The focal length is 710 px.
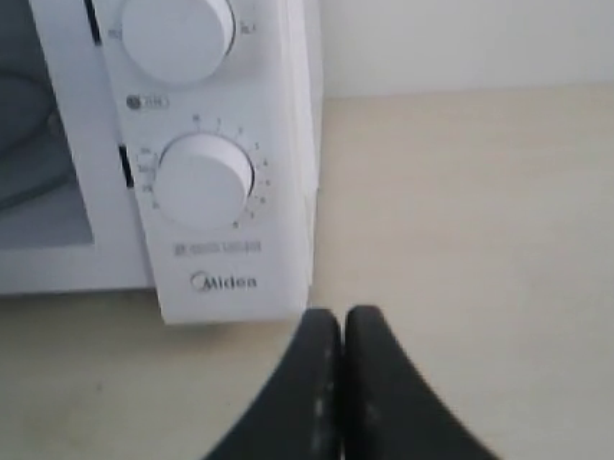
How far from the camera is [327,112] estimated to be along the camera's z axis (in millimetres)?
692

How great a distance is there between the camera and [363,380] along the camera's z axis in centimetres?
9.4

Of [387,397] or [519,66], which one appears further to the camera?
[519,66]

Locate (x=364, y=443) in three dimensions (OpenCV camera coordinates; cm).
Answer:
(0.7, 2.5, 8.6)

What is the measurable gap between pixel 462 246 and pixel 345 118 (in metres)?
0.232

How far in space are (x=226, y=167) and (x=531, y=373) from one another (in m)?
0.200

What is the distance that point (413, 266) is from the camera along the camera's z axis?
1.561 feet

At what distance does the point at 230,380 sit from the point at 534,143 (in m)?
0.354

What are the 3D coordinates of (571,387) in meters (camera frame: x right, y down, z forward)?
(0.140, 0.083, 0.380)

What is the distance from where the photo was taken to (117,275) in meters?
0.440

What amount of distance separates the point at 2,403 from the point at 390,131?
38.8cm

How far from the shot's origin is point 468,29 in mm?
665

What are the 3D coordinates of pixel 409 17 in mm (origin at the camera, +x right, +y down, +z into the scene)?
(98, -203, 661)

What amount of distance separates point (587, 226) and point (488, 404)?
188mm

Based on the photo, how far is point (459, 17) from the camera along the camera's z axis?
0.659m

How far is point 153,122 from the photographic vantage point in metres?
0.342

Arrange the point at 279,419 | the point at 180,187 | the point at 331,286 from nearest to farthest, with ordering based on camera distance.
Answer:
the point at 279,419 < the point at 180,187 < the point at 331,286

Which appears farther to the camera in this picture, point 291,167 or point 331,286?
point 331,286

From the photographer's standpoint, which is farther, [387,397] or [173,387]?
[173,387]

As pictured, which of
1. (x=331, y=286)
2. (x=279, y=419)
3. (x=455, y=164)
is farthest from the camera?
(x=455, y=164)

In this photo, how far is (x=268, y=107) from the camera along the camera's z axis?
1.102 feet

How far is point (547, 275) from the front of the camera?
18.02 inches

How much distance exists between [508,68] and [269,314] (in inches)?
16.24
